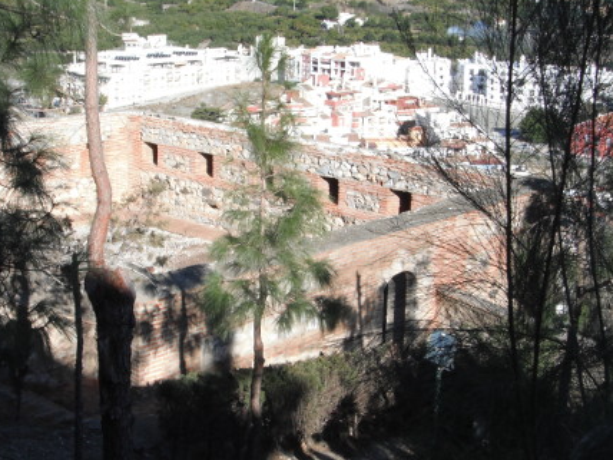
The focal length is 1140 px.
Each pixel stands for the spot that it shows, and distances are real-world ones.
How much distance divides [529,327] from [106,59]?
25750 mm

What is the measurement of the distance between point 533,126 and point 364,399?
7098 millimetres

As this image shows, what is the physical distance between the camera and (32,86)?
796cm

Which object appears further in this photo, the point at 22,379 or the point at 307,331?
the point at 307,331

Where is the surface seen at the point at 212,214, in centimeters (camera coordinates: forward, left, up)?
(1958, 161, 27)

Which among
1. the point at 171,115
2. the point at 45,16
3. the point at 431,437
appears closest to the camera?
the point at 45,16

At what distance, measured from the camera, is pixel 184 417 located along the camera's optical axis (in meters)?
10.6

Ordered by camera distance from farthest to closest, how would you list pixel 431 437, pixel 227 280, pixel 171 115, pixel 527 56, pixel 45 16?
pixel 171 115 → pixel 227 280 → pixel 431 437 → pixel 45 16 → pixel 527 56

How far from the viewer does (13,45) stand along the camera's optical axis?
686 centimetres

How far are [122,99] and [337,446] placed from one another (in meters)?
14.4

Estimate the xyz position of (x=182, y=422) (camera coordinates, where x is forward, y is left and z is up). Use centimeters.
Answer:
(1062, 116, -180)

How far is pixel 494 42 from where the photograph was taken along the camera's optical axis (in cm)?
495

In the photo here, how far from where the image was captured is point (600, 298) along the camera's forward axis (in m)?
5.41

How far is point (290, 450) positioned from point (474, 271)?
20.0 feet

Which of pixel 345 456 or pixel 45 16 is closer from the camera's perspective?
pixel 45 16

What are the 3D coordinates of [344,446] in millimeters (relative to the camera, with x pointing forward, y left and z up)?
(11786, -391, -2232)

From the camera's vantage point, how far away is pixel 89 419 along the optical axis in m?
10.9

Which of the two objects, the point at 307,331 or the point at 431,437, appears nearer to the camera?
the point at 431,437

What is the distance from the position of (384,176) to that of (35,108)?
26.9 ft

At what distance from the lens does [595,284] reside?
519 cm

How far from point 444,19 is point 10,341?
5.49 meters

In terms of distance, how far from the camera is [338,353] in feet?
40.7

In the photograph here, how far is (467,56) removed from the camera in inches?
197
